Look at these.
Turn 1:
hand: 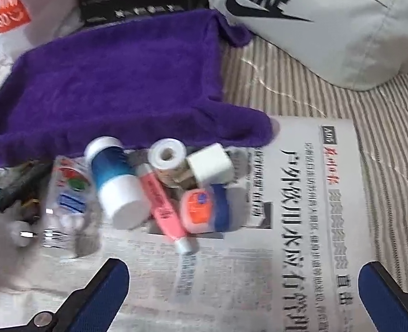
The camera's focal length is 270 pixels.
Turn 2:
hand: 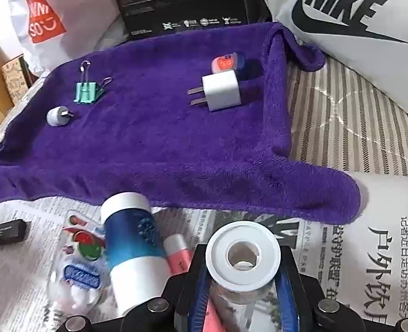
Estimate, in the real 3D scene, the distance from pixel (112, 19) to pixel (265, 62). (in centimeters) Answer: 29.9
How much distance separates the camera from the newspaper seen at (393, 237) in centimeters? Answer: 13.0
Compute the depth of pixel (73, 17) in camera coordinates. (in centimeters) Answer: 34.8
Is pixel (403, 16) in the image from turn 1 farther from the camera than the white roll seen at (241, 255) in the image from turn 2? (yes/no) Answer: yes
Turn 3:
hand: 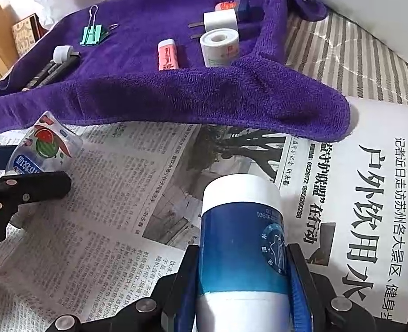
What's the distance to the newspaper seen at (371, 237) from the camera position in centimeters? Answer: 10.9
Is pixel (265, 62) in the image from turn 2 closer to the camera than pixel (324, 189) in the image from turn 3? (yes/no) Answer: no
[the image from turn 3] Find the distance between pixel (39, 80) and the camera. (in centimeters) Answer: 28.2
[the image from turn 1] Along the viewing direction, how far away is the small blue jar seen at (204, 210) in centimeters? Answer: 19.1
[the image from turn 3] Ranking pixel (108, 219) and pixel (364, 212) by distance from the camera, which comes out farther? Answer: pixel (108, 219)
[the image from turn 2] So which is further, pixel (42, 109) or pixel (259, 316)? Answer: pixel (42, 109)
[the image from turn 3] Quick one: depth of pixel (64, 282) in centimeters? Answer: 13.3
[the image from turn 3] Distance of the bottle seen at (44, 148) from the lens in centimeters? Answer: 16.5
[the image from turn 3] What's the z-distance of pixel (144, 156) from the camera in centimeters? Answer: 17.7
